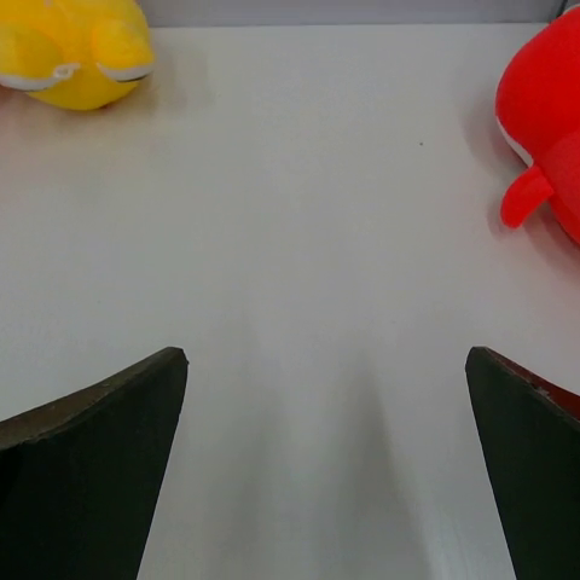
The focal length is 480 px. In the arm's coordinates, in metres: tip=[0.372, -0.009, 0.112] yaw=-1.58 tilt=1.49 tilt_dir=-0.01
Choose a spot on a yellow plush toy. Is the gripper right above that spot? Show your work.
Yellow plush toy: at (76, 54)
Going straight down, the gripper lands at: (323, 452)
Error right in the image ~ -0.159 m
Error up in the image ~ 0.222 m
Image right, in the arm's axes = (cos(yaw), sin(yaw)) = (cos(-1.58), sin(-1.58)) = (-0.009, -1.000)
Image up, in the arm's axes = (-sin(yaw), cos(yaw)) = (1.000, -0.009)
Move = error right * image right + error up * image up = -0.159 * (-0.009, -1.000) + 0.222 * (1.000, -0.009) = (0.223, 0.157) m
Goal = tip + move = (0.372, -0.009) + (0.223, 0.157) = (0.595, 0.148) m
Distance to move = sqrt(0.223**2 + 0.157**2) = 0.273 m
Lined up (within 0.02 m)? 0.273 >= 0.02, so no
